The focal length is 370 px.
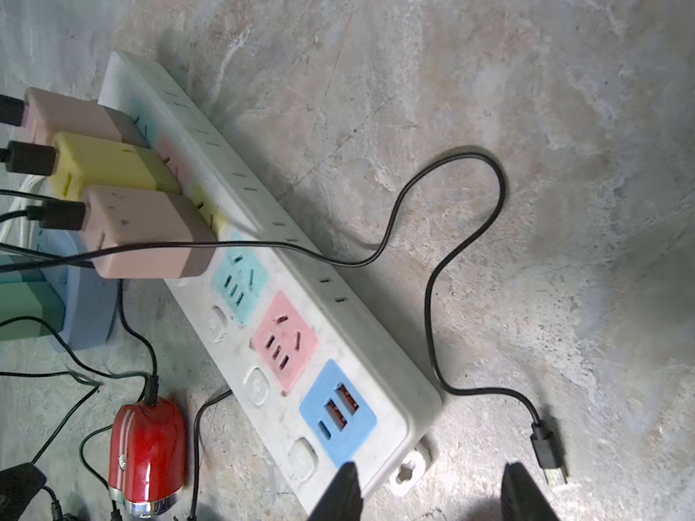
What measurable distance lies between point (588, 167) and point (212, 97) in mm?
239

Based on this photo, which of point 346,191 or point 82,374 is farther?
point 82,374

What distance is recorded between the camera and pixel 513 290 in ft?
0.479

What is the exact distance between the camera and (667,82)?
111mm

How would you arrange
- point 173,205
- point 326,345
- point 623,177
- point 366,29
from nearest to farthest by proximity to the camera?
point 623,177
point 326,345
point 366,29
point 173,205

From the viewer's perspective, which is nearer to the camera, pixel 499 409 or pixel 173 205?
pixel 499 409

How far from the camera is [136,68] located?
0.275m

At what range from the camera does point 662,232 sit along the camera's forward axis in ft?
0.368

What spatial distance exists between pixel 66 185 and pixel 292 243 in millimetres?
111

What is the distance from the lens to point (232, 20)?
260 mm

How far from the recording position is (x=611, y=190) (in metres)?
0.123

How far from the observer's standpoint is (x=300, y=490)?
0.588 feet

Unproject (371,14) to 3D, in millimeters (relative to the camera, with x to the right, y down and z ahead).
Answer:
(14, -114, 191)

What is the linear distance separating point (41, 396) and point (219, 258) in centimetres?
38.4

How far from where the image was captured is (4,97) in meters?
0.237

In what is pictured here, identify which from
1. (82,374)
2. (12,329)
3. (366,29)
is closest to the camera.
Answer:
(366,29)

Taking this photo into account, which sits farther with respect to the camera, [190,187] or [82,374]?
[82,374]

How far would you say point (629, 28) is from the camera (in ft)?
0.391

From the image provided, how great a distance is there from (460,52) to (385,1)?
0.167ft

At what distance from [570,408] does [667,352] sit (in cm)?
4.0

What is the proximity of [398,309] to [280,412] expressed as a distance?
73 millimetres

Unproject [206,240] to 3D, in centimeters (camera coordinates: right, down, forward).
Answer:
(-6.9, -0.9, 21.2)

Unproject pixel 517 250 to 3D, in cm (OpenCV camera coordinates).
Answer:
(7.1, -0.4, 14.5)
